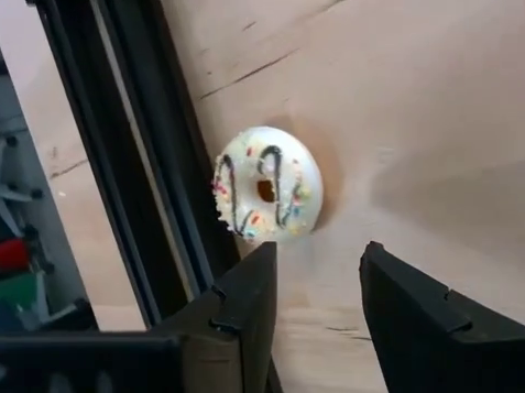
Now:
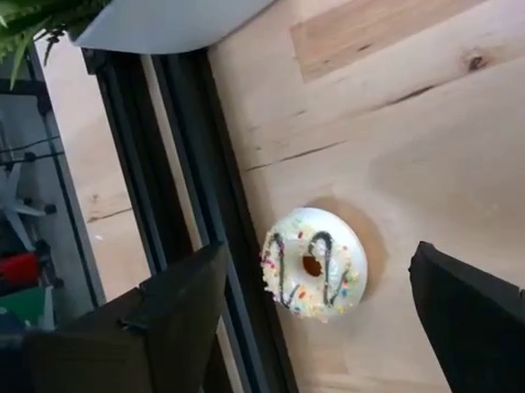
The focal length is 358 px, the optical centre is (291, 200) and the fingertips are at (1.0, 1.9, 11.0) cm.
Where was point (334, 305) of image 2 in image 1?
[286, 226]
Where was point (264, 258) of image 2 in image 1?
[216, 184]
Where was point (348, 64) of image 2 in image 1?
out of view
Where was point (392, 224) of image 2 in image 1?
[348, 139]
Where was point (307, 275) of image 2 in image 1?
[260, 198]
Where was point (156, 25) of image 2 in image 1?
out of view
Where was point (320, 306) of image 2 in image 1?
[273, 229]
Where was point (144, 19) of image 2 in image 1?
out of view
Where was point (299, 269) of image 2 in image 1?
[252, 193]
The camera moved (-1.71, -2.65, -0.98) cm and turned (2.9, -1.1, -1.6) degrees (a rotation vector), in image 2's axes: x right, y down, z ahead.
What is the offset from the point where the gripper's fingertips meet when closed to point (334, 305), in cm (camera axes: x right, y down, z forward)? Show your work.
In image 1: (286, 226)
Lens distortion: small
With the camera's turn undone = (286, 226) rotated by (-2.9, 1.1, 1.6) degrees = (292, 244)
Parallax in y = 244 - 305 = -61 px
Pixels from centre = 244 - 200 = 44 px
Depth = (focal length * move down - pixels from centre * move ahead) / parallax = (358 * (-2.65) - 44 * (-0.98)) / (-61) = (-948.7 - (-43.12)) / (-61) = -905.58 / (-61) = 14.8 cm
Right of the camera = (x - centre x) * depth / focal length = (334 - 291) * 14.8 / 358 = 1.8 cm
Down from the camera = (y - centre y) * depth / focal length = (305 - 200) * 14.8 / 358 = 4.3 cm
From the fingertips = (right, down, depth) - fingertips = (1.8, 4.3, 14.8) - (1.0, 1.9, 11.0) = (0.8, 2.4, 3.8) cm
Between the fingers? no
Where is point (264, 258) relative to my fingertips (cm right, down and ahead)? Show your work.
In image 1: (216, 184)
Lens distortion: small
With the camera's turn undone = (216, 184) rotated by (-2.9, 1.1, 1.6) degrees = (223, 200)
Parallax in y = 200 - 258 = -58 px
Pixels from centre = 200 - 200 = 0 px
Depth = (focal length * move down - pixels from centre * move ahead) / parallax = (358 * (-2.65) - 0 * (-0.98)) / (-58) = (-948.7 - 0) / (-58) = -948.7 / (-58) = 16.4 cm
Right of the camera = (x - centre x) * depth / focal length = (264 - 291) * 16.4 / 358 = -1.2 cm
Down from the camera = (y - centre y) * depth / focal length = (258 - 200) * 16.4 / 358 = 2.7 cm
From the fingertips = (right, down, depth) - fingertips = (-1.2, 2.7, 16.4) - (1.0, 1.9, 11.0) = (-2.2, 0.8, 5.4) cm
Between the fingers? no
